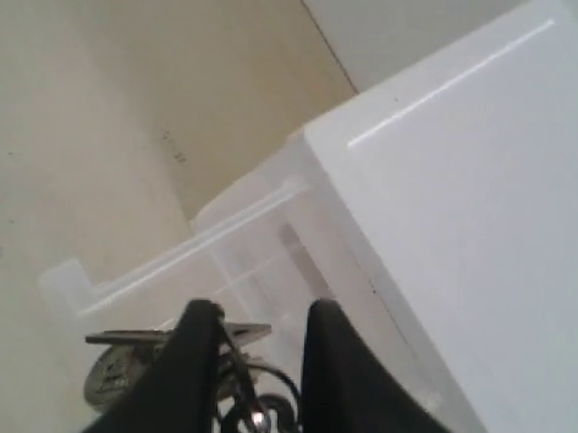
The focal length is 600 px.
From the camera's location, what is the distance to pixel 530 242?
0.383m

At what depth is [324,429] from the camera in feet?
0.249

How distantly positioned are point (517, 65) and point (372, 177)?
0.520 ft

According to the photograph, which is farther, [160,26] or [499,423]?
[160,26]

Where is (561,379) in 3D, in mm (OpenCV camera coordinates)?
(159, 95, 367)

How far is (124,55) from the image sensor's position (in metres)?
0.527

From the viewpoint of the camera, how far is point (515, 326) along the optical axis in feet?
1.181

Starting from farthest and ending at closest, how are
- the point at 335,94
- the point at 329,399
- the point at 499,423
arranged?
the point at 335,94
the point at 499,423
the point at 329,399

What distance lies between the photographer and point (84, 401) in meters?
0.449

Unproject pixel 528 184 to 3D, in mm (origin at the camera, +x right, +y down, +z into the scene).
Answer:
(153, -21, 393)

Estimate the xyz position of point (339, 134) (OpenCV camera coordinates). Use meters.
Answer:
(0.028, -0.045, 0.330)

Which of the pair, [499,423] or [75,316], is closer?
[499,423]

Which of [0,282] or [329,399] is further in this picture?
[0,282]

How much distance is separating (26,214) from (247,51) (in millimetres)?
262

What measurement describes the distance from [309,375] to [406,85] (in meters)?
0.297

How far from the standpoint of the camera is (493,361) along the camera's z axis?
13.56 inches

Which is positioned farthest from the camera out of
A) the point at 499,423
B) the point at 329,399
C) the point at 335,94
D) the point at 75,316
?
the point at 335,94

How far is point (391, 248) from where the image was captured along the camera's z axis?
1.074ft

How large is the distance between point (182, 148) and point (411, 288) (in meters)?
0.279

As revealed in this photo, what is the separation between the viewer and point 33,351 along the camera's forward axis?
0.441 m

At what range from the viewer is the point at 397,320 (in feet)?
1.090

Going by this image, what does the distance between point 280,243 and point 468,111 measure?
22.8cm

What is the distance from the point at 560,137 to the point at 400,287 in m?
0.181
